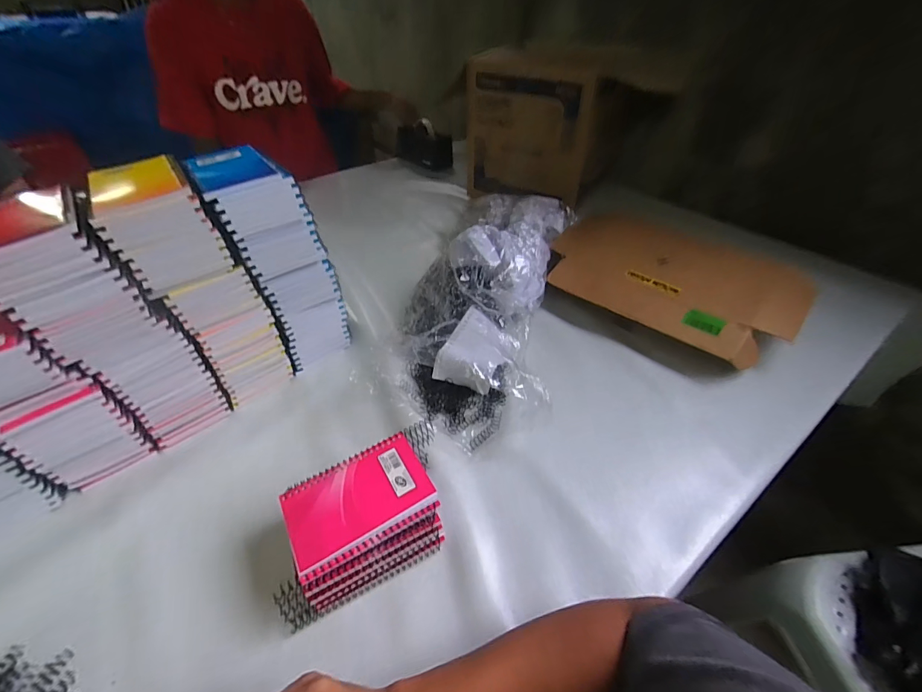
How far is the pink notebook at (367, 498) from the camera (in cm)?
36.9
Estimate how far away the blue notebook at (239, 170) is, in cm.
44.9
